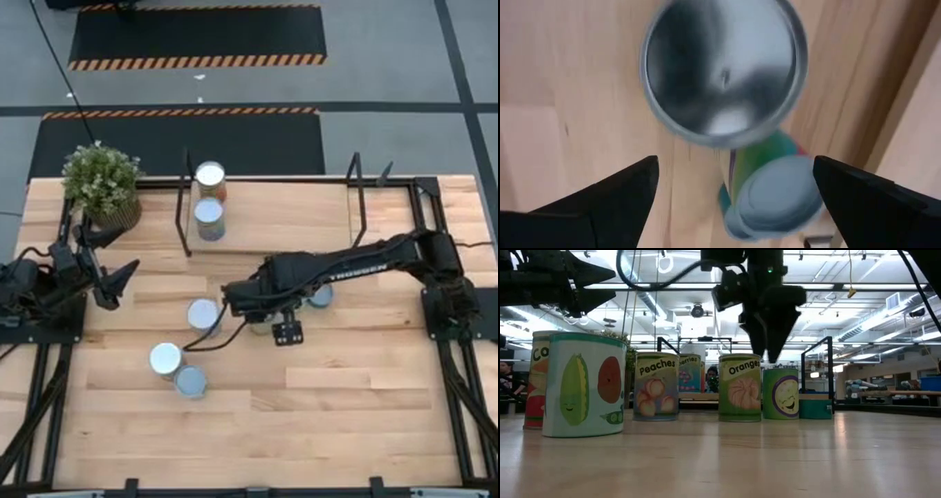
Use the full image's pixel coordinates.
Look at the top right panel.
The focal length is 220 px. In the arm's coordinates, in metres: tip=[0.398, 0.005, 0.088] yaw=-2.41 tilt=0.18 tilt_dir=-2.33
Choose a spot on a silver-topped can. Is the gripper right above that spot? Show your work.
Silver-topped can: at (724, 69)
Spot straight below the gripper: (712, 108)
Gap right in the picture ≈ -0.008 m, ignoring height (the point only appears right of the landing spot because of the viewpoint)
Gap up in the picture ≈ 0.045 m
Picture right, in the arm's axes = (cos(yaw), sin(yaw)) = (cos(-2.41), sin(-2.41)) = (-0.744, -0.668)
Picture up, in the arm's axes = (-sin(yaw), cos(yaw)) = (0.668, -0.744)
Move = gap right × picture right + gap up × picture up = -0.008 × (-0.744, -0.668) + 0.045 × (0.668, -0.744) = (0.036, -0.028) m
New position = tip + move = (0.398, 0.005) + (0.036, -0.028) = (0.434, -0.023) m
Distance to move = √(0.036² + (-0.028)²) = 0.046 m
Lined up (within 0.02 m)? 0.046 ≥ 0.02, so no
